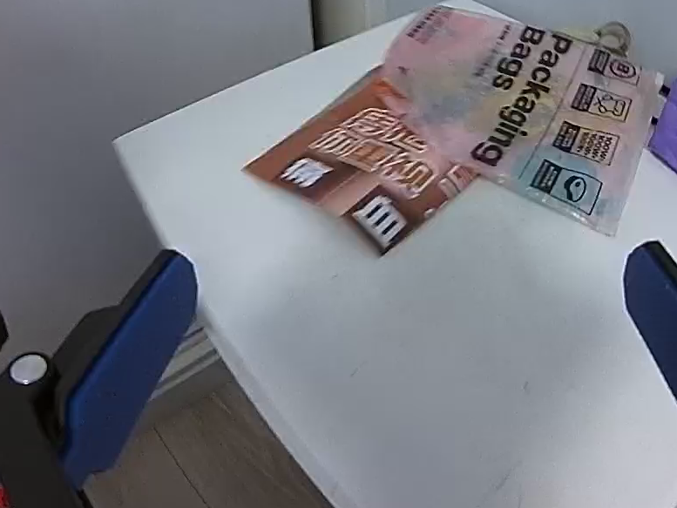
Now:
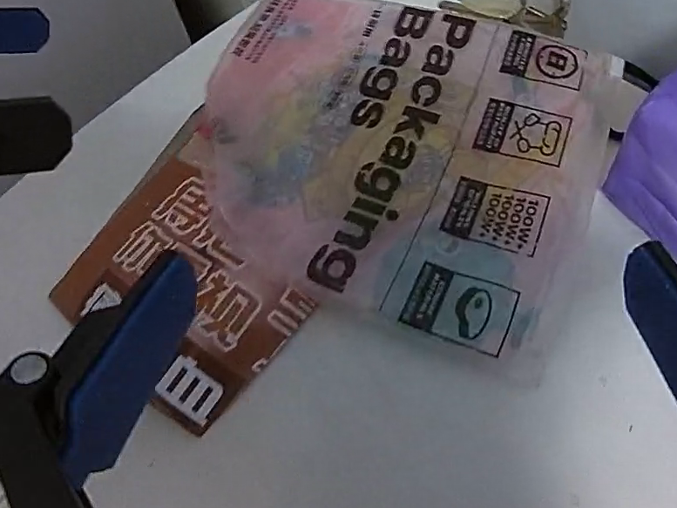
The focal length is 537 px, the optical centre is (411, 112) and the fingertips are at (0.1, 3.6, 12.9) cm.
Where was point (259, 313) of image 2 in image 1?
[435, 177]
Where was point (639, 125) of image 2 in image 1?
[675, 92]
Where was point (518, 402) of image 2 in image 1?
[603, 242]
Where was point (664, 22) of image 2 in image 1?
out of view
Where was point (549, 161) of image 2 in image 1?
[618, 119]
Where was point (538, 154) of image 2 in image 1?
[611, 114]
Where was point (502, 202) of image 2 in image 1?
[590, 136]
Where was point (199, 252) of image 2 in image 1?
[388, 143]
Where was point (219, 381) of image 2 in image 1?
[404, 215]
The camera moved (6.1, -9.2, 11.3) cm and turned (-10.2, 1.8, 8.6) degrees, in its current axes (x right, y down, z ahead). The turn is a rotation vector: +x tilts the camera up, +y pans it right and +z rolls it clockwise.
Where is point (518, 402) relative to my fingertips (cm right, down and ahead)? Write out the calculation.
Same point in image 1: (603, 242)
Lens distortion: too large to triangulate
Depth: about 16.5 cm
Right of the camera: about 3.7 cm
Down from the camera: about 10.1 cm
From the fingertips = (right, down, depth) - fingertips = (3.7, 10.1, 16.5) - (0.1, 3.6, 12.9) = (3.6, 6.5, 3.6) cm
If I closed now, would that point be between the fingertips? no
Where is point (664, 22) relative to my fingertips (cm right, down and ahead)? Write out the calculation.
Same point in image 1: out of view, so can't triangulate
Depth: about 24.5 cm
Right of the camera: about 12.6 cm
Down from the camera: about -4.5 cm
From the fingertips = (right, down, depth) - fingertips = (12.6, -4.5, 24.5) - (0.1, 3.6, 12.9) = (12.5, -8.1, 11.6) cm
If I closed now, would that point be between the fingertips? no
